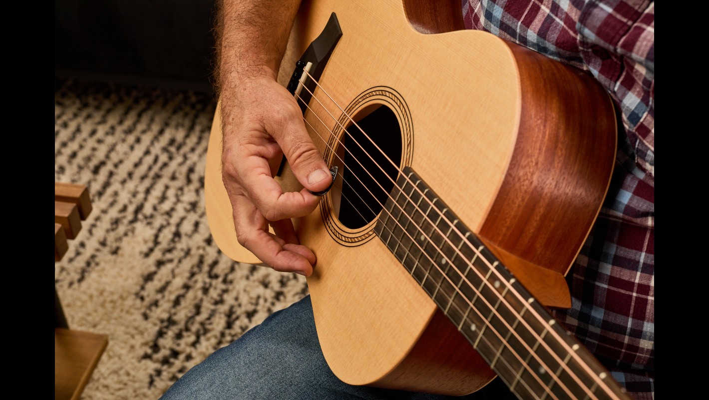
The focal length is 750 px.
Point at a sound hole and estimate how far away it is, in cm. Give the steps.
Position in the image: (366, 165)
Edge pixels: (352, 228), (381, 106)
Apparent span = sqrt((381 - 352)**2 + (228 - 106)**2) = 125 px
True span ~ 11.0 cm
Depth = focal length * true span / apparent span = 750 * 11.0 / 125 = 66.0 cm
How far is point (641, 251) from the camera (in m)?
0.56
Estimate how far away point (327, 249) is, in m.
0.66
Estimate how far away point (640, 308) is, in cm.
56.5
